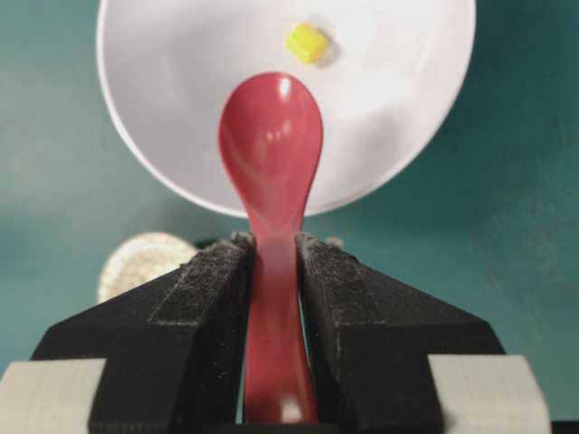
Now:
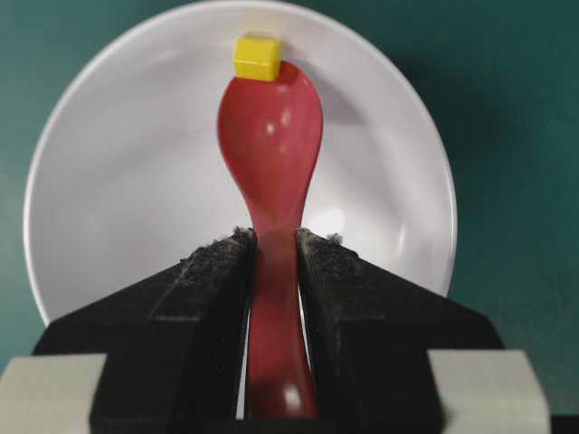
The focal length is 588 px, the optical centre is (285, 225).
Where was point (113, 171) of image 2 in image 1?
out of view
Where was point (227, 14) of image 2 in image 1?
out of view
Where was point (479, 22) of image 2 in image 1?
out of view
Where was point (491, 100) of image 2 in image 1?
out of view
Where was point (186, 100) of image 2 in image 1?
out of view
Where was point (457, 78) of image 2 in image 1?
out of view
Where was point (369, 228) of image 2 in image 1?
[406, 38]
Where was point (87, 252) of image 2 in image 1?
[152, 47]
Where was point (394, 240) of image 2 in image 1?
[429, 41]
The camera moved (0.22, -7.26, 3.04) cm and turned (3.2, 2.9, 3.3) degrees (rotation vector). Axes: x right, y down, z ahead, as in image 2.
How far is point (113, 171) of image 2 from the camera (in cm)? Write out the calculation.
Match in image 1: out of view, so can't triangulate
Estimated depth: about 24.8 cm
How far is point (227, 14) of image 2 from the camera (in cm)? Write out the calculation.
Match in image 1: out of view, so can't triangulate
Estimated depth: about 21.6 cm
